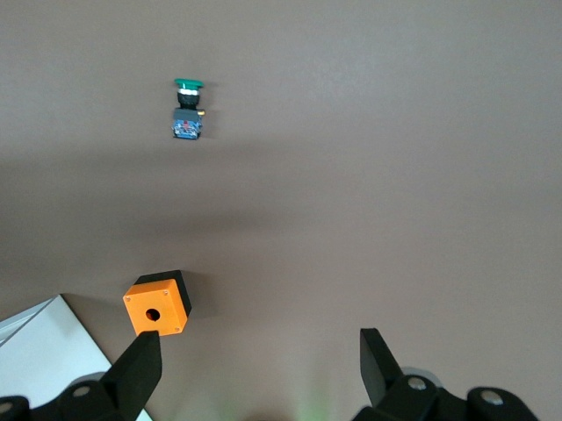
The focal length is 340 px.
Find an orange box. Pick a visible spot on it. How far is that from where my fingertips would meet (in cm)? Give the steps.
Where the fingertips would meet: at (260, 335), depth ≈ 16.4 cm
Orange box: at (156, 302), depth ≈ 50.8 cm
Forward = object depth − fingertip depth = 50.8 − 16.4 = 34.4 cm
Right of the fingertips ≈ -17.9 cm
Down from the fingertips ≈ 7.6 cm
Straight-line distance = √(forward² + right² + down²) = √(34.4² + (-17.9)² + 7.6²) = 39.5 cm
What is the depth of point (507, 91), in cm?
47.3
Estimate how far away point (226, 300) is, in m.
0.58
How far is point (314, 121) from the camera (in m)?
0.49
